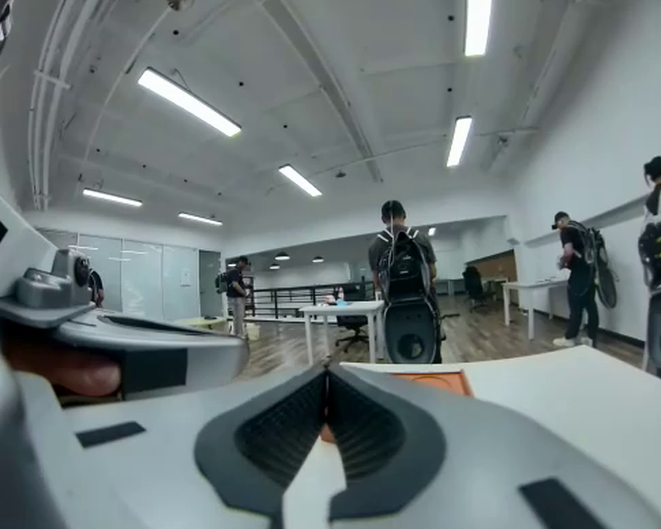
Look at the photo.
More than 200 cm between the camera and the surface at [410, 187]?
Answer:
yes
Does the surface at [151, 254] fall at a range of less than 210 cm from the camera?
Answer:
no
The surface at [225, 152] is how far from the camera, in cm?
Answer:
323.6 cm
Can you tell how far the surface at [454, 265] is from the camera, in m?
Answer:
4.987 m
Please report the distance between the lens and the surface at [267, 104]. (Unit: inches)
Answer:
93.1 in
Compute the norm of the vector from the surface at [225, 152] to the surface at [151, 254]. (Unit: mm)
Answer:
3167 mm
